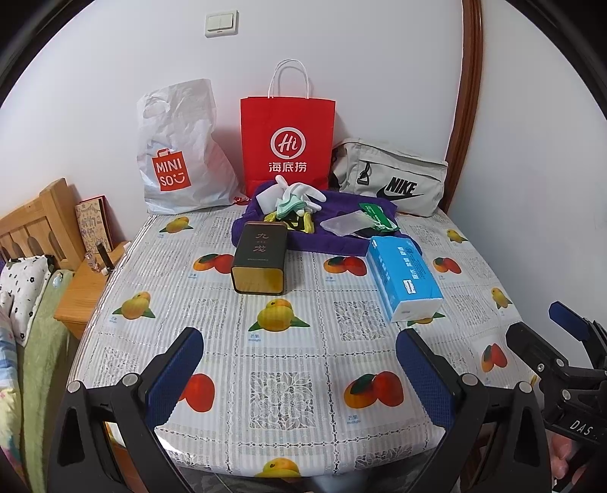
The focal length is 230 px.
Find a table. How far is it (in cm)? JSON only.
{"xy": [114, 288], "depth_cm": 34.4}
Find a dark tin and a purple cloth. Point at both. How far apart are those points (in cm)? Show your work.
Dark tin: pixel (260, 262), depth ≈ 34.0 cm
Purple cloth: pixel (334, 243), depth ≈ 44.4 cm
Difference across the image ≈ 13.0 cm
Depth difference = 44.4 - 34.0 = 10.4 cm
Distance = √(difference across the image² + depth difference²) = √(13.0² + 10.4²) = 16.6 cm
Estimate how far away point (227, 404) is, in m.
0.24
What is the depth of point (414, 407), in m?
0.24
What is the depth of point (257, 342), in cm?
30.7
